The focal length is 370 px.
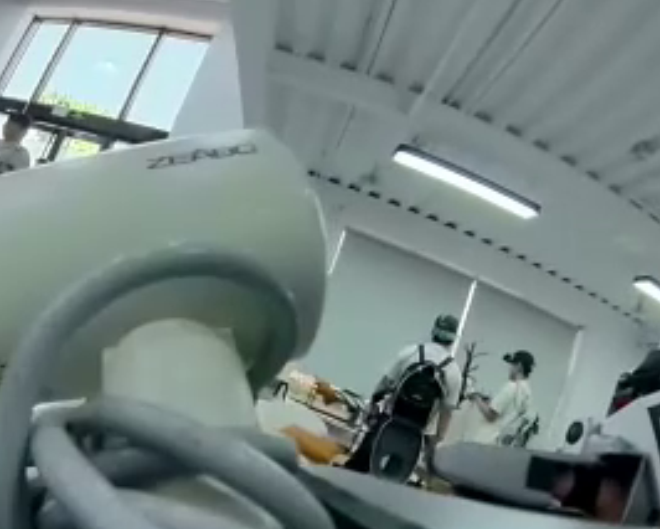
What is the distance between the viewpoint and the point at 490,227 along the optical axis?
4.313 metres

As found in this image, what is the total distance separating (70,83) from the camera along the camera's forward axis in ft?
14.531

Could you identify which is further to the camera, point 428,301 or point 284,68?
point 428,301

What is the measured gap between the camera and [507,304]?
4852 millimetres

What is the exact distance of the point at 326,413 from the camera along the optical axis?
404.6cm

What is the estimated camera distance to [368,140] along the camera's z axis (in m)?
3.377

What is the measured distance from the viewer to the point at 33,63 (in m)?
4.330

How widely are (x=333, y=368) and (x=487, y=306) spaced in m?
2.031

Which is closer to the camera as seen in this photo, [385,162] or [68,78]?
[385,162]

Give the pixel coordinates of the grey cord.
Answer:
(179, 507)

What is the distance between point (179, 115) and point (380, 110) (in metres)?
2.844

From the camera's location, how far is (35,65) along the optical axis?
14.217 ft

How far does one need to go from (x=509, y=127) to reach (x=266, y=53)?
67.64 inches

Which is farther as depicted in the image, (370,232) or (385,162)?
(370,232)

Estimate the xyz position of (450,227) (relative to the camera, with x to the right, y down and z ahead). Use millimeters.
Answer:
(1415, -432, 4664)

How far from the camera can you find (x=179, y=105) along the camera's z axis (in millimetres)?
4684

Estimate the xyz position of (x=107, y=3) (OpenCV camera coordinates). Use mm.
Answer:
(-2926, -4063, 4319)

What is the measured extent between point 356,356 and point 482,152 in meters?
2.598
